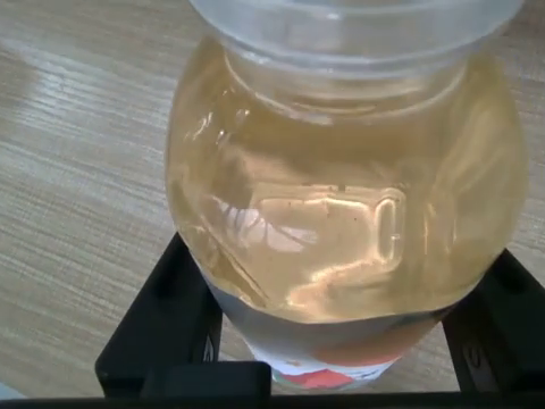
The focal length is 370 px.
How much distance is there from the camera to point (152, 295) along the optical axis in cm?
8.4

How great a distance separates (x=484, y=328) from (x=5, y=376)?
0.262 meters

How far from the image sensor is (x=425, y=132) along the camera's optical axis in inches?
7.25

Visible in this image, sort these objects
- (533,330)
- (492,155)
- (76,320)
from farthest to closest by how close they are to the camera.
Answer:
(76,320), (492,155), (533,330)

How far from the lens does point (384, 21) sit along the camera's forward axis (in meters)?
0.207

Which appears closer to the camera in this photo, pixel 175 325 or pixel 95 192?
pixel 175 325

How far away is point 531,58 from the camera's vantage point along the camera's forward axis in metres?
0.196

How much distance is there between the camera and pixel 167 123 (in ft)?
0.785

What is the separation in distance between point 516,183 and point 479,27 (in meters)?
0.092

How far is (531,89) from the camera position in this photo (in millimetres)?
192

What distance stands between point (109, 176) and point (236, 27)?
12.2cm

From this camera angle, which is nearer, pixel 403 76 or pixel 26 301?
pixel 403 76

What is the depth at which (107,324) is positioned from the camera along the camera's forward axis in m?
0.217

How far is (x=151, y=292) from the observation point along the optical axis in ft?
0.278

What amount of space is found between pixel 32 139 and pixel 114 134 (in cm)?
6.4

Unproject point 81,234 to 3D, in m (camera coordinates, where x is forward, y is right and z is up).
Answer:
(0.235, -0.118, -0.019)

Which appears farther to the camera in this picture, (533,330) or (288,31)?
(288,31)

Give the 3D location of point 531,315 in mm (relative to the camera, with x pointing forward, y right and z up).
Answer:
(72, 52, -22)

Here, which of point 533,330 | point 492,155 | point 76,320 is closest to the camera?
point 533,330

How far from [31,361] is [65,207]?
93 mm

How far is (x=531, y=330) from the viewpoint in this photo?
0.068 meters

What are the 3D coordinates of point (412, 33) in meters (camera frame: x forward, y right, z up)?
(0.204, 0.079, 0.096)

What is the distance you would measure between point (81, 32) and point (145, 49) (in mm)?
59
